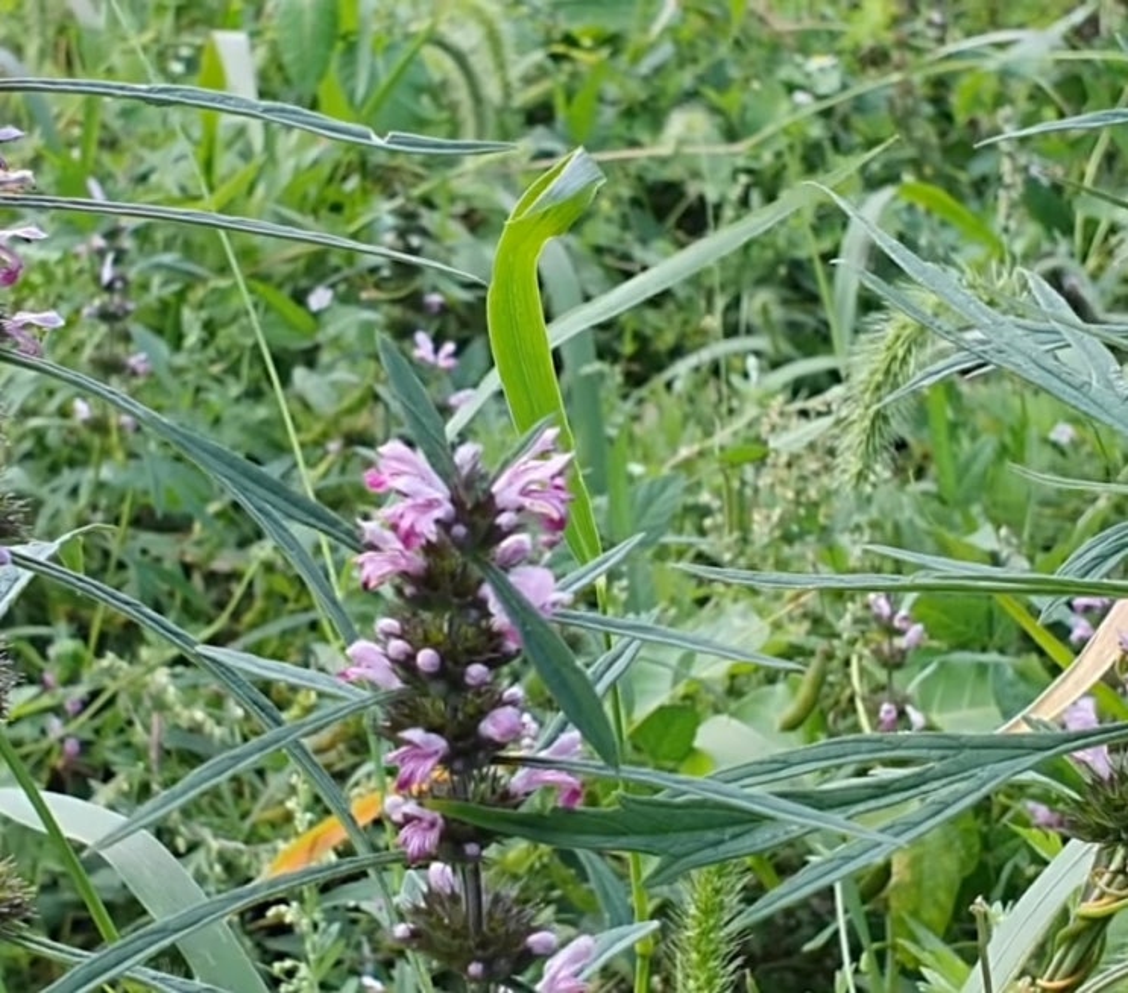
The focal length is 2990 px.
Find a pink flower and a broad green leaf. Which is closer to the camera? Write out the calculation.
Pink flower: pixel (536, 485), depth ≈ 58.2 cm
Broad green leaf: pixel (668, 275), depth ≈ 78.7 cm
Comparison: 58.2 < 78.7
Closer to the camera: pink flower
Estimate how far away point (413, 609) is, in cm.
58.6
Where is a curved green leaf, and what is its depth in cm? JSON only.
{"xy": [529, 316], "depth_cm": 68.1}
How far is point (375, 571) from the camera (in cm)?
58.2
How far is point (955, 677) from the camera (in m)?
1.02
